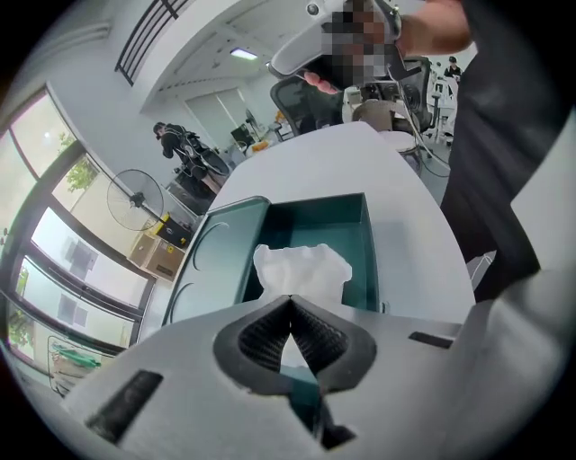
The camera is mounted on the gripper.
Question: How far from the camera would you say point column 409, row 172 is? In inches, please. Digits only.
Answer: 7.7

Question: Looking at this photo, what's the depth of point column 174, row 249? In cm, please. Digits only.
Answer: 167.0

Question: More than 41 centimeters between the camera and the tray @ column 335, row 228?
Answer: No.

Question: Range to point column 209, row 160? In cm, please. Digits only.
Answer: 157.6

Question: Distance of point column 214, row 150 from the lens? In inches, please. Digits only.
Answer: 123.2

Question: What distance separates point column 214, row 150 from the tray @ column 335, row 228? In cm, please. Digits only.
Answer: 418.3

